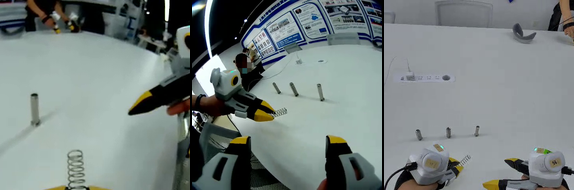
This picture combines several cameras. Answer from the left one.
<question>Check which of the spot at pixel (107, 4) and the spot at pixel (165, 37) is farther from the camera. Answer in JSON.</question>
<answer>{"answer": "spot at pixel (165, 37)"}</answer>
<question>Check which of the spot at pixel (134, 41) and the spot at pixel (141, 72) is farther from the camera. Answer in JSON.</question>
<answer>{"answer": "spot at pixel (134, 41)"}</answer>
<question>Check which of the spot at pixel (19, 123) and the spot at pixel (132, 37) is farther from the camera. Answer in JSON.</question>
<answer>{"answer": "spot at pixel (132, 37)"}</answer>
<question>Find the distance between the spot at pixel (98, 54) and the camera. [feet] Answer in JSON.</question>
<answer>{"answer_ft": 2.3}</answer>
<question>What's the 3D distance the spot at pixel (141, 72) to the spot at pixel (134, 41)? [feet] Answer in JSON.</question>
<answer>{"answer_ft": 9.7}</answer>
